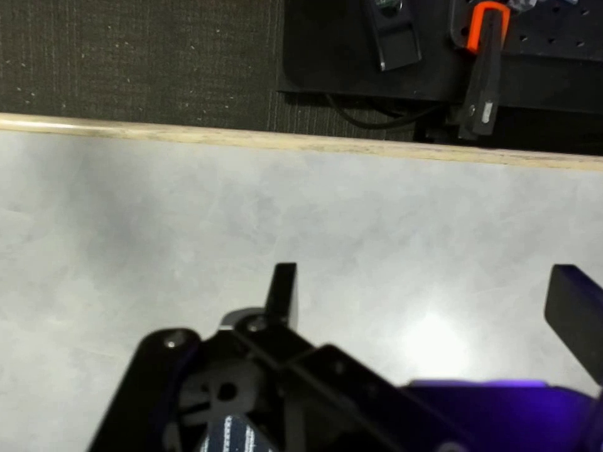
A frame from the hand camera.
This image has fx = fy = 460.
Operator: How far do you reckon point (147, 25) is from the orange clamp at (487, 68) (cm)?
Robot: 103.2 cm
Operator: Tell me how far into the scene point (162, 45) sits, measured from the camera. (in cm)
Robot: 117.9 cm
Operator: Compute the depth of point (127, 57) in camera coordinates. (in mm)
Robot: 1180 mm
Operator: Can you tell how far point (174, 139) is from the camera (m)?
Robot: 0.374 m
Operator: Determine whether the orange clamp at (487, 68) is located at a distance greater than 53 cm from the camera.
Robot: No
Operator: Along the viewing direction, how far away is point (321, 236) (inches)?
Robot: 15.4 in
